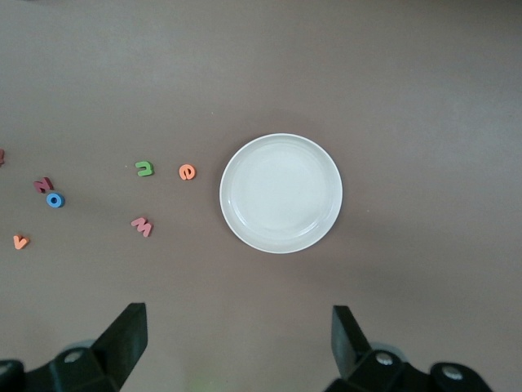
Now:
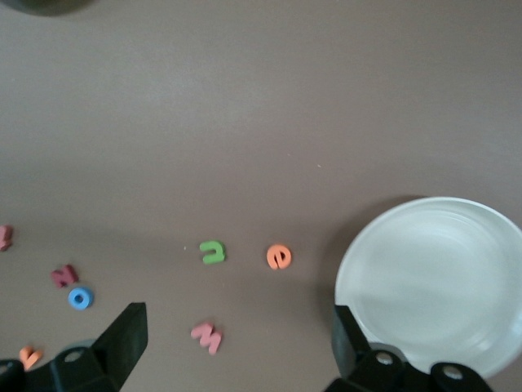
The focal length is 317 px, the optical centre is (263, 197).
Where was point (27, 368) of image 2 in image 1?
[20, 248]
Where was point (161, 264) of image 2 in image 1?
[110, 176]
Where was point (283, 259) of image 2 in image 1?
[190, 173]
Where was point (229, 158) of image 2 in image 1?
[153, 106]
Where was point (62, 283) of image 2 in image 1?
[41, 190]
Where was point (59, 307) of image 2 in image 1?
[40, 206]
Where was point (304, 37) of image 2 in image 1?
[201, 26]
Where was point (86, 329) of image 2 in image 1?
[60, 222]
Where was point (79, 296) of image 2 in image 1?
[54, 198]
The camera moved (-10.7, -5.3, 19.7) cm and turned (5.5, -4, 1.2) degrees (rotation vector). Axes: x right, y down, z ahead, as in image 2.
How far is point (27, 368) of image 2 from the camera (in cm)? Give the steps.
Match in image 1: (20, 248)
Lens distortion: small
With the camera's turn undone = (20, 248) rotated by (-5.5, 4, -1.2) degrees = (50, 281)
Disparity in y = 281 - 368 = -87 px
Pixels from centre = 281 - 197 = 84 px
Depth = (focal length * move down - pixels from centre * move ahead) / disparity = (317 * (-5.3) - 84 * 19.7) / (-87) = (-1680.1 - 1654.8) / (-87) = -3334.9 / (-87) = 38.3 cm
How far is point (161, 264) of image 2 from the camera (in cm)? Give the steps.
Match in image 1: (110, 176)
Lens distortion: small
With the camera's turn undone = (110, 176) rotated by (-5.5, 4, -1.2) degrees = (137, 210)
Disparity in y = 210 - 264 = -54 px
Pixels from centre = 210 - 197 = 13 px
Depth = (focal length * move down - pixels from centre * move ahead) / disparity = (317 * (-5.3) - 13 * 19.7) / (-54) = (-1680.1 - 256.1) / (-54) = -1936.2 / (-54) = 35.9 cm
